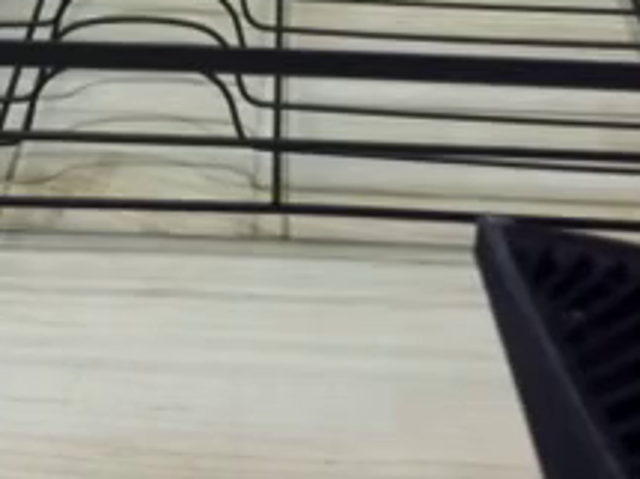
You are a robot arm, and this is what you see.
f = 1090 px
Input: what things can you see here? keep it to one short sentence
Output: a black wire rack, a pale streaky surface and a dark ridged gripper finger.
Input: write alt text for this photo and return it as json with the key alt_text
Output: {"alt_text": "a black wire rack on a pale, streaky surface, with a dark ridged gripper finger at the right"}
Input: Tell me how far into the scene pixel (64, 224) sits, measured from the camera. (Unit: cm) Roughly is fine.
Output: about 40 centimetres
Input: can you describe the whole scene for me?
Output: a black wire rack with straight and curved bars runs across the top of the view. below it is a pale surface with faint streaks, and a dark ridged gripper finger comes in from the right. the picture is a bit blurry.
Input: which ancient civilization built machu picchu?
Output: the inca built machu picchu in the 15th century.
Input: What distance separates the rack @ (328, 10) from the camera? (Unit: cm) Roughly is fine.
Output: about 52 centimetres
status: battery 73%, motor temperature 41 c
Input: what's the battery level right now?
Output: 73%
